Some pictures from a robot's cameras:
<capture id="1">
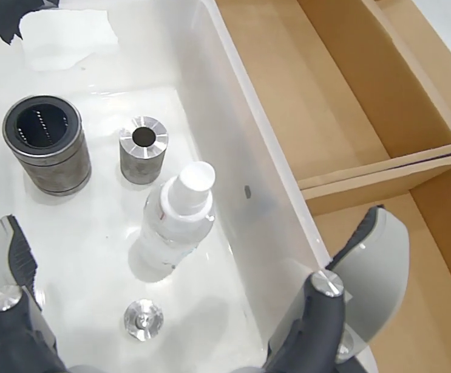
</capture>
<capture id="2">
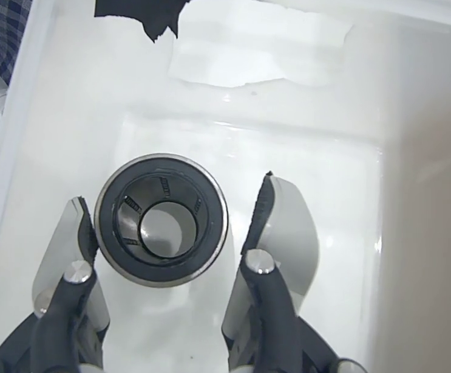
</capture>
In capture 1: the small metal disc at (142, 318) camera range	0.212 m
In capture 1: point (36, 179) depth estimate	0.199 m
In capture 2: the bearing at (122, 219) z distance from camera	0.105 m
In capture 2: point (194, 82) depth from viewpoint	0.155 m
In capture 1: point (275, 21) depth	0.389 m
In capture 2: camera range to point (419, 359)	0.144 m
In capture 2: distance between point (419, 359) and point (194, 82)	0.177 m
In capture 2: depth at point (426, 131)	0.169 m
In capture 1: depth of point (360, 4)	0.349 m
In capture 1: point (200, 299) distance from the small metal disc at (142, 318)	0.048 m
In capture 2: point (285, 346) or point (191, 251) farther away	Point (191, 251)
